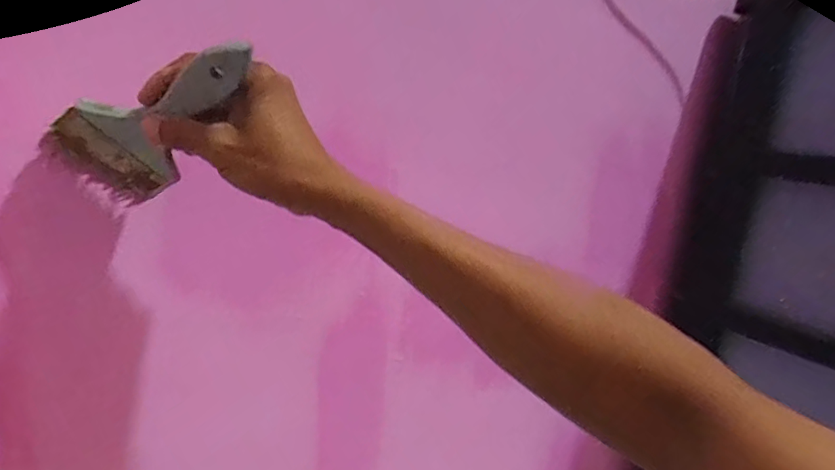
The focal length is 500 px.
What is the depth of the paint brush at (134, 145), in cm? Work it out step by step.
Edge pixels: (48, 132), (252, 48)
True span across the view ≈ 13.8 cm
Span in pixels = sqrt((252 - 48)^2 + (132 - 48)^2) = 221 px
Distance from the camera = focal length * true span / span in pixels = 500 * 13.8 / 221 = 31.2 cm
